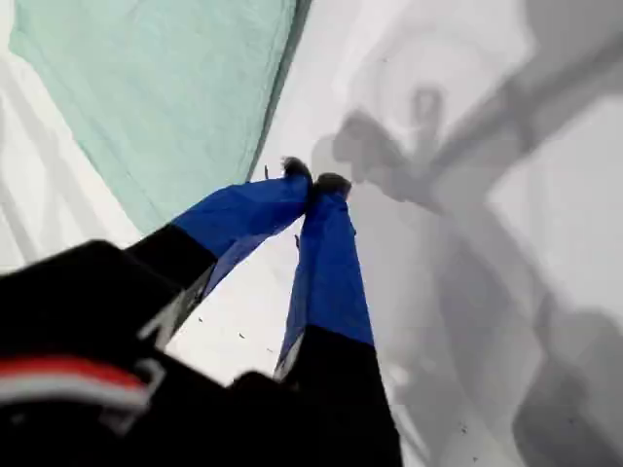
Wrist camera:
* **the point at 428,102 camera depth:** 18.3 centimeters
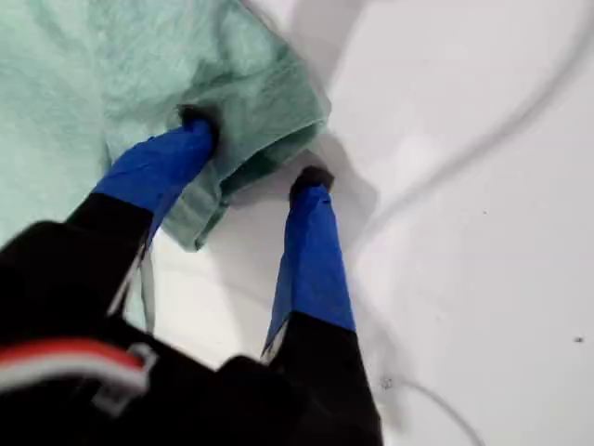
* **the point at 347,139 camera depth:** 16.3 centimeters
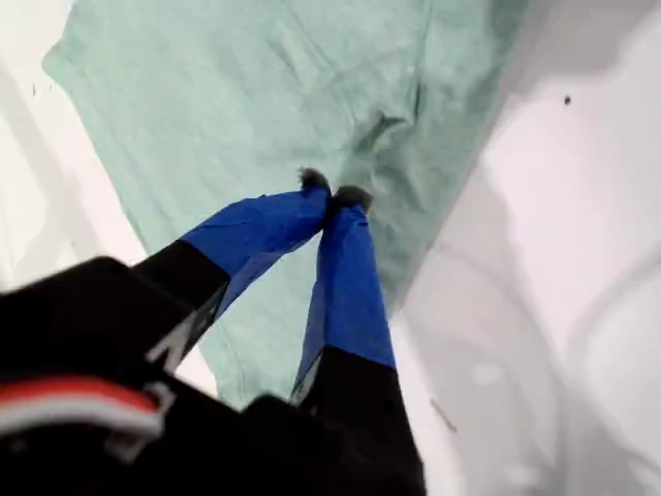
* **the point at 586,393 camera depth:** 24.3 centimeters
